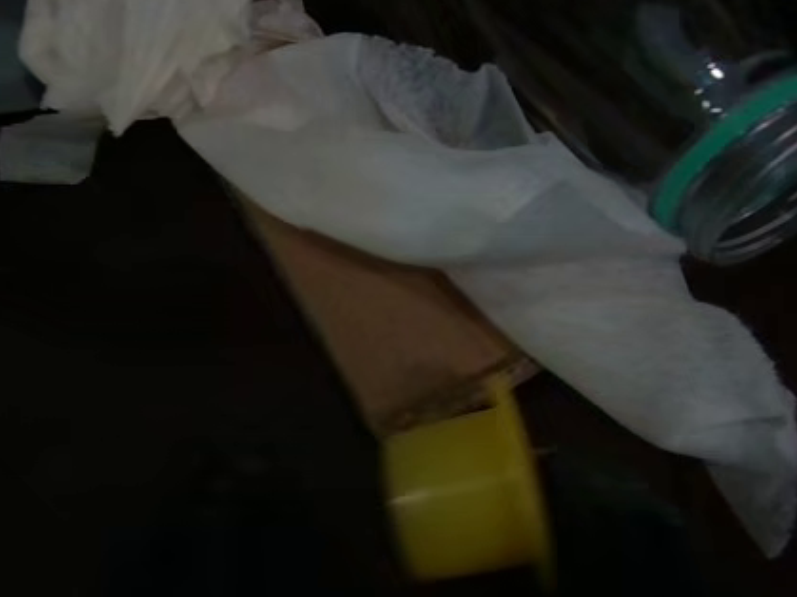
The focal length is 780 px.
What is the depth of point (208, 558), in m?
0.08
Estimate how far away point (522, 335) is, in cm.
14.0
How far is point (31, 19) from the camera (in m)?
0.17
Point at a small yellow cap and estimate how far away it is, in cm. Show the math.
Location: (466, 491)
Opposite edges: (389, 510), (536, 477)
Apparent span = √((536 - 389)² + (510 - 477)²) = 151 px
Physical span ≈ 1.8 cm
Distance from the camera = focal length × physical span / apparent span = 780 × 1.8 / 151 = 9.3 cm
